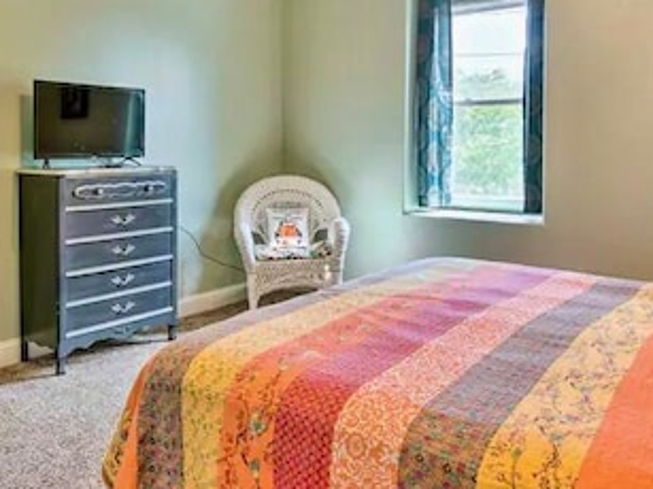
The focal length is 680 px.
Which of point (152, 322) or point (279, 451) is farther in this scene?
point (152, 322)

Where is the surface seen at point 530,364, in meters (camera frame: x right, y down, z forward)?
(0.50, 0.29, 1.82)

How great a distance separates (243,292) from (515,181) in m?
2.08

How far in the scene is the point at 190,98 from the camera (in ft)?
14.8

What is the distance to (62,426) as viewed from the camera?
112 inches

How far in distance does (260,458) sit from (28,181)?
245 centimetres

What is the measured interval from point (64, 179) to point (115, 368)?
3.34ft

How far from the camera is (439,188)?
4836 mm

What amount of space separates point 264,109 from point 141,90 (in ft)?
4.36

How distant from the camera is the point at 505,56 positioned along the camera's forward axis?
15.1ft

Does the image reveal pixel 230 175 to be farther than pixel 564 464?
Yes

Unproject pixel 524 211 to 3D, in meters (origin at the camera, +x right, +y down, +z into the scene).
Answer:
(1.26, -0.23, 4.58)

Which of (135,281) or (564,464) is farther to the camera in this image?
(135,281)

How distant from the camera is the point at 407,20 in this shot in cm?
467

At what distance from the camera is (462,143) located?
4.83 meters

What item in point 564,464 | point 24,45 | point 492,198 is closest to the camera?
point 564,464

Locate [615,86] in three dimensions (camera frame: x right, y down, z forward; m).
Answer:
(1.61, -0.91, 3.96)

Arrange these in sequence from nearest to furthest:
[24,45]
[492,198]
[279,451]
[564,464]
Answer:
[564,464] < [279,451] < [24,45] < [492,198]

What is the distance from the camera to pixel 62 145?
352cm

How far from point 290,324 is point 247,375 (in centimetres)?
38

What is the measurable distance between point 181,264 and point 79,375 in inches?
52.5

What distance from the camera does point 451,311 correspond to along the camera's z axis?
90.5 inches

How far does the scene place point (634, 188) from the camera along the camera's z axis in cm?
397
